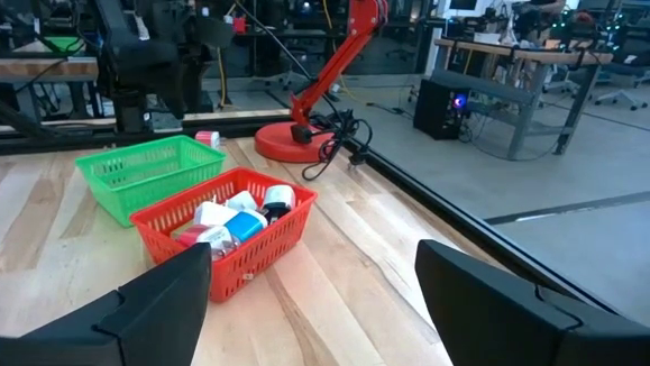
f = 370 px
Please report the left/right offset of the green bin at (149,162) from the gripper. Measure in centimetres.
=> Around 20.4 centimetres to the left.
If the gripper moves 50 centimetres in the direction it points, is it still short of the green bin at (149,162), or not?
=> no
